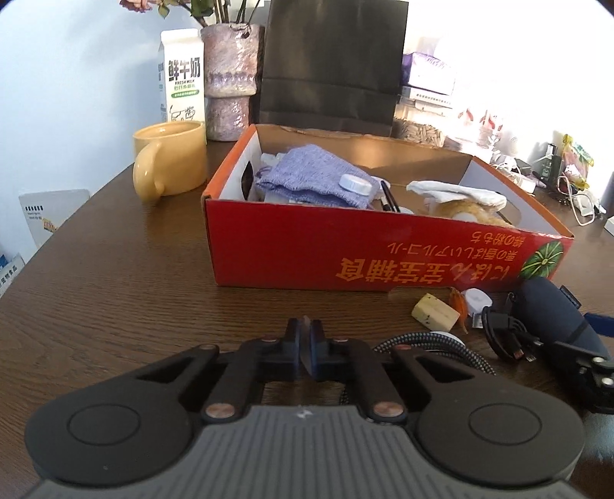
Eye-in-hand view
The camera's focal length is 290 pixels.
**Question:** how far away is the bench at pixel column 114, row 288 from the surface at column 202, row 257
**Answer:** 8.0 cm

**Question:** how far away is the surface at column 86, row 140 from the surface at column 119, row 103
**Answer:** 16.3 cm

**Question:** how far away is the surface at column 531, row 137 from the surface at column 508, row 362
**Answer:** 76.8 cm

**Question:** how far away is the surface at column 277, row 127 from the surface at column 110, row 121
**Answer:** 55.4 cm

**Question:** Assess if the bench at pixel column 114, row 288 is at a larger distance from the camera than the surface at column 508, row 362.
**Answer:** yes

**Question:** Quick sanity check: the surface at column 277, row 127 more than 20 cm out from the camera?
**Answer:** yes

